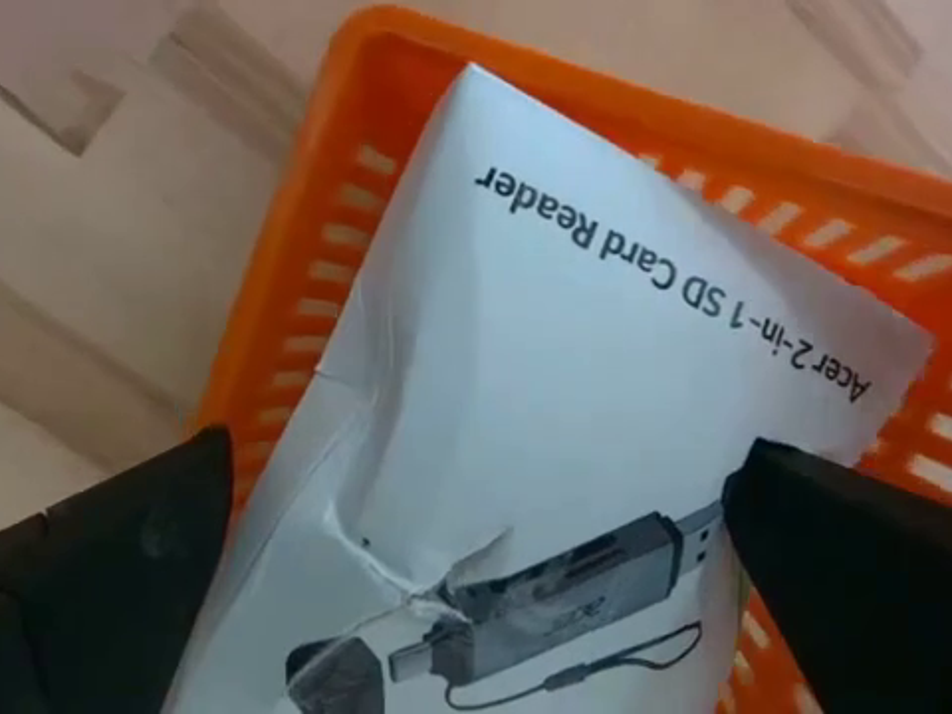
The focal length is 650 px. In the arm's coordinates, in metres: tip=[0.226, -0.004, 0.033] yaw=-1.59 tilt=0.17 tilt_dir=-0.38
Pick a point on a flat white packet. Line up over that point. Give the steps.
Flat white packet: pixel (592, 399)
Where the gripper would land: (492, 466)
Error right in the picture ~ 0.013 m
Error up in the picture ~ 0.015 m
Picture right, in the arm's axes = (cos(yaw), sin(yaw)) = (cos(-1.59), sin(-1.59)) = (-0.019, -1.000)
Picture up, in the arm's axes = (-sin(yaw), cos(yaw)) = (1.000, -0.019)
Move = error right * picture right + error up * picture up = 0.013 * (-0.019, -1.000) + 0.015 * (1.000, -0.019) = (0.015, -0.013) m
Target = tip + move = (0.226, -0.004) + (0.015, -0.013) = (0.241, -0.017) m
Distance to move = sqrt(0.015**2 + (-0.013)**2) = 0.01985 m
Already lined up (within 0.02 m)? 0.01985 < 0.02, so yes
